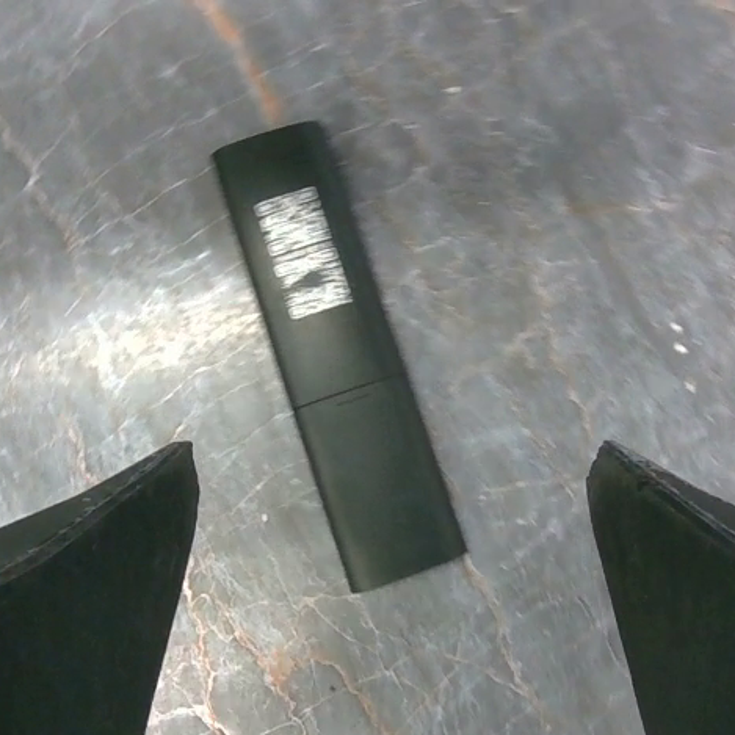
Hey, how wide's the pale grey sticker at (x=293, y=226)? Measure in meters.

0.020 m

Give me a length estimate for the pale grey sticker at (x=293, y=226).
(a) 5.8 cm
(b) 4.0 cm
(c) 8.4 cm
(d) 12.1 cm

b

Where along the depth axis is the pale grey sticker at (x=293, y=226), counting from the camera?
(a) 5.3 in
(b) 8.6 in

b

